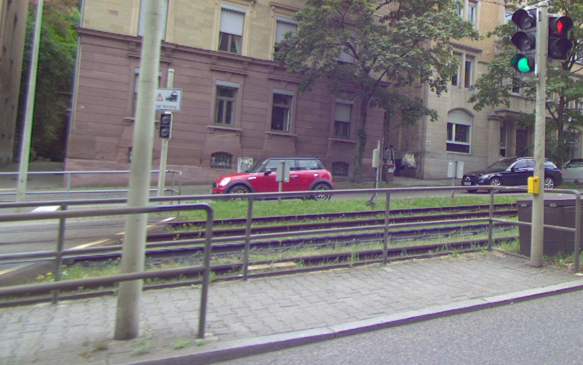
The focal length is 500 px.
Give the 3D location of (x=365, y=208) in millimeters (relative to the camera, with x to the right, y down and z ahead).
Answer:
(1841, 629, 12302)

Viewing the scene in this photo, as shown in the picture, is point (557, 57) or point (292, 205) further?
point (292, 205)

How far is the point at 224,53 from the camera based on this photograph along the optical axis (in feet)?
74.6

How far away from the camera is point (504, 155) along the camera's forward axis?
99.0ft

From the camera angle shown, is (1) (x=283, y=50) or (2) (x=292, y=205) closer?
(2) (x=292, y=205)

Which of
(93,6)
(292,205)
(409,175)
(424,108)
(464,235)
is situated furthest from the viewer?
(409,175)

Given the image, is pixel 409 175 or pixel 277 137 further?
pixel 409 175

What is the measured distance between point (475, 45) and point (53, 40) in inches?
1081

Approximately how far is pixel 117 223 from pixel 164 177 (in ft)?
40.0

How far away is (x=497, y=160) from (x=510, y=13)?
25.7 meters

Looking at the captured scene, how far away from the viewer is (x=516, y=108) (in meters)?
26.9

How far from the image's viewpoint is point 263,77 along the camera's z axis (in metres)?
23.7

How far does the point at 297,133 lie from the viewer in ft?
80.5

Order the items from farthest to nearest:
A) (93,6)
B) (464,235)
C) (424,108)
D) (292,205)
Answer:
(424,108), (93,6), (292,205), (464,235)

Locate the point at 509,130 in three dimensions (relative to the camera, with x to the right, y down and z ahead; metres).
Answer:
(13.74, -3.09, 30.00)

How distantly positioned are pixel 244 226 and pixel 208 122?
13.7 metres

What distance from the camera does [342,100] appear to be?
25395mm

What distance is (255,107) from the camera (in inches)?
930

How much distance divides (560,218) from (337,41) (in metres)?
16.4

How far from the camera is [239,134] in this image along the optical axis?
23357mm

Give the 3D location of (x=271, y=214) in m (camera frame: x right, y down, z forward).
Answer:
(-0.42, 0.66, 11.43)

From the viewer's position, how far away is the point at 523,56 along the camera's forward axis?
18.5 feet

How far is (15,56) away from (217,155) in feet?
45.8
